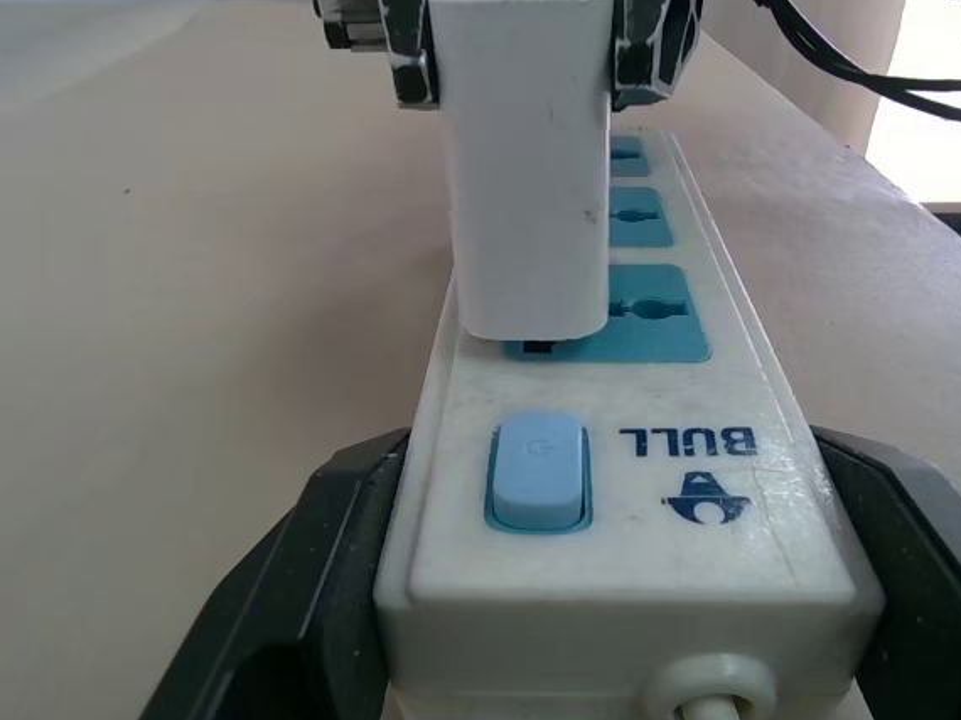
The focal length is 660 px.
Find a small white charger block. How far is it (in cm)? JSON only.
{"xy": [717, 577], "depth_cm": 7.4}
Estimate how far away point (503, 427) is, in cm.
8.9
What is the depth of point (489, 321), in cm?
10.1
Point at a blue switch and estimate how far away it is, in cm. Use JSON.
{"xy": [536, 493], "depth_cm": 8.0}
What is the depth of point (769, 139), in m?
0.291
